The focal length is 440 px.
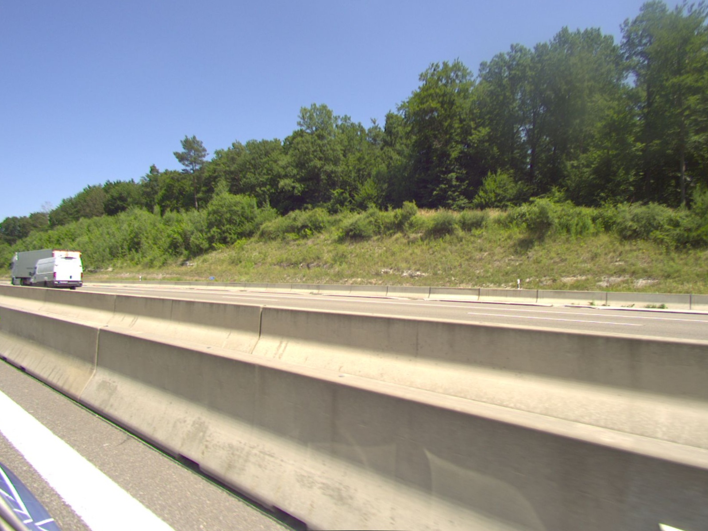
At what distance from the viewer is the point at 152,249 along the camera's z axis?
7707 centimetres

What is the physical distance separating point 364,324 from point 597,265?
21446 millimetres

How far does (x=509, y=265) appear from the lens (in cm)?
3221

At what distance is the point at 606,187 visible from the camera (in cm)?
4065

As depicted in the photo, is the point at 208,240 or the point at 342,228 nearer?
the point at 342,228

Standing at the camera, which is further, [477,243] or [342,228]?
[342,228]

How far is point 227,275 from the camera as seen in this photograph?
54794mm

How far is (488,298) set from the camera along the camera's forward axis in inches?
1061

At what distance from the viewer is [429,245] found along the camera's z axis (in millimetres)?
39217

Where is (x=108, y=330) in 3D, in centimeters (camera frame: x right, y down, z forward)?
(-589, 151, 1064)

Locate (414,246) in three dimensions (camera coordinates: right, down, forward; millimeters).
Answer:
(5598, -1743, 40634)

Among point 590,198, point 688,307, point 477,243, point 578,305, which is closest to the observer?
point 688,307

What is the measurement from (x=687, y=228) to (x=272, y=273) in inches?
1462

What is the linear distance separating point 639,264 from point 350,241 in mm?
28088

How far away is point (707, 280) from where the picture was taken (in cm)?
2320

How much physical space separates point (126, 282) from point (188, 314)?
67466mm

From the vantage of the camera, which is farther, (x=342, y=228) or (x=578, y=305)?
(x=342, y=228)

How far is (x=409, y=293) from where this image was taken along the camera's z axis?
30.6 meters

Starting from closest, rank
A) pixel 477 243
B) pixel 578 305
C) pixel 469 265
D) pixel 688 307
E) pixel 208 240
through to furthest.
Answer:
pixel 688 307
pixel 578 305
pixel 469 265
pixel 477 243
pixel 208 240

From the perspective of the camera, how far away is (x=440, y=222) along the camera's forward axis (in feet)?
130

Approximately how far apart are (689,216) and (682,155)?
24.3 metres

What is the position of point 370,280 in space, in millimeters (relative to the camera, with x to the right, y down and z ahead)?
(1418, 1266, 38527)

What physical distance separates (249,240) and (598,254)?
153 feet
